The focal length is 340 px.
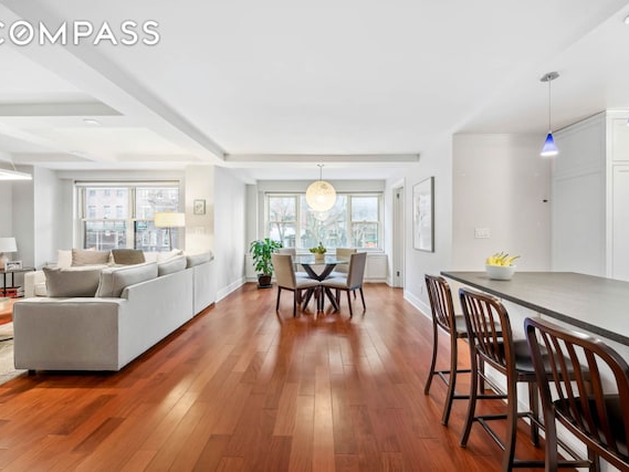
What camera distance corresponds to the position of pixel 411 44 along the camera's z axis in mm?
2226

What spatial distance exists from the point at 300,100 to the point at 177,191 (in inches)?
178

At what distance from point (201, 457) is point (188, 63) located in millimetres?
2536

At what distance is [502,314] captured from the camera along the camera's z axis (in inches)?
57.5

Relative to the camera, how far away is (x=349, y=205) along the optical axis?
7.95 metres

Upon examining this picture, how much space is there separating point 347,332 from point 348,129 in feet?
7.87

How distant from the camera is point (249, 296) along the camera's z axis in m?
6.25

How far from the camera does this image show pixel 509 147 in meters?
4.01

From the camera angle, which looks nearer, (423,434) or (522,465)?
(522,465)

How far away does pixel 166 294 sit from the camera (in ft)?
12.3

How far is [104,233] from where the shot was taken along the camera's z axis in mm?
6984

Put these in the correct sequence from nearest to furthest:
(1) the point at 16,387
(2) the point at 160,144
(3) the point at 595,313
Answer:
(3) the point at 595,313, (1) the point at 16,387, (2) the point at 160,144

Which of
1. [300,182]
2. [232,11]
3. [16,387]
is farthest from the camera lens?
[300,182]

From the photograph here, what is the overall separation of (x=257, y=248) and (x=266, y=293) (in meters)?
1.13

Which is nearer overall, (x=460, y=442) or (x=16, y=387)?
(x=460, y=442)

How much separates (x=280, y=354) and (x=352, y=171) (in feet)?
14.3

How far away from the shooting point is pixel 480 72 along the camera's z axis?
2.62 m

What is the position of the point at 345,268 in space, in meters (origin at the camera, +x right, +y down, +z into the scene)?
(0.61, 0.63, 6.76)

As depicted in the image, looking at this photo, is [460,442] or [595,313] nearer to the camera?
[595,313]

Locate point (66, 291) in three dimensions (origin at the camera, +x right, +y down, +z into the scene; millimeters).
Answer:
(-2171, 485, 3019)

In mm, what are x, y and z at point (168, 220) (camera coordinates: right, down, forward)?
(-2464, -260, 5813)

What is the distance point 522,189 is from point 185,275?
4.20 meters

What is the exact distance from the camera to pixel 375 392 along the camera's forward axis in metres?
2.52
